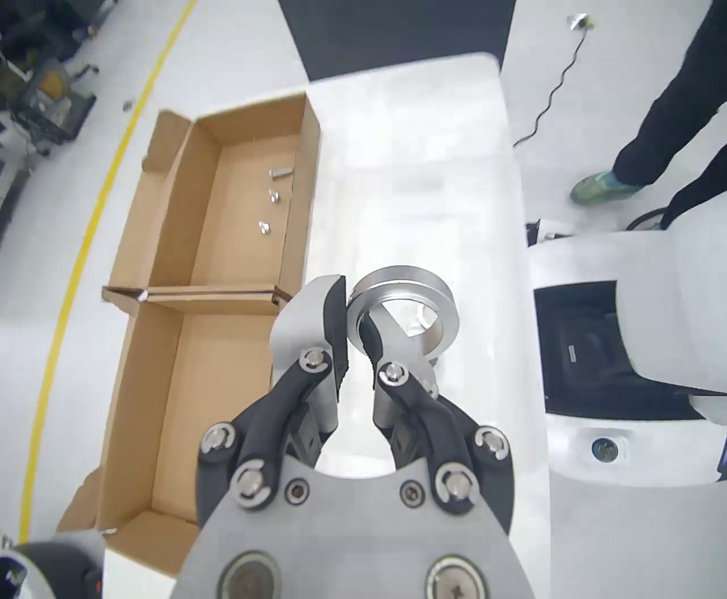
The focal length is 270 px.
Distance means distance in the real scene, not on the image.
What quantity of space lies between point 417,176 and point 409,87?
18.7cm

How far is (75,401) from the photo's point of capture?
1.300 metres

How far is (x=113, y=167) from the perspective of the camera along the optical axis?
1712 millimetres

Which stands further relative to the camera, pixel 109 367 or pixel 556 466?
pixel 109 367

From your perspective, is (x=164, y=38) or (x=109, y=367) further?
(x=164, y=38)

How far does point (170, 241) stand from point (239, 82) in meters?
1.871

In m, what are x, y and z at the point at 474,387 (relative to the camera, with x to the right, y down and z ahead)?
(0.138, 0.097, 0.309)

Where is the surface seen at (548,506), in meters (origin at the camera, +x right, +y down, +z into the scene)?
(0.201, 0.211, 0.263)

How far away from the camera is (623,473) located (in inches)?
19.57

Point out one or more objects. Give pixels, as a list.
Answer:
- metal ring [405,296]

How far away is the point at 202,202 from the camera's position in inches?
18.42

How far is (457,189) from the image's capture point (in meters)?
0.376

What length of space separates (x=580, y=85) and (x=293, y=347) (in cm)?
185.0

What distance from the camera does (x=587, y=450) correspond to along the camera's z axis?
0.518 metres

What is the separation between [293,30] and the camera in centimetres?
88.1

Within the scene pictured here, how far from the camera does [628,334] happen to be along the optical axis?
309 mm

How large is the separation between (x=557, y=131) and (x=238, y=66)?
1954 millimetres

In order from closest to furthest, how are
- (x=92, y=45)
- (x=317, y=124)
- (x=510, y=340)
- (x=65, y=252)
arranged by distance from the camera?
(x=510, y=340)
(x=317, y=124)
(x=65, y=252)
(x=92, y=45)
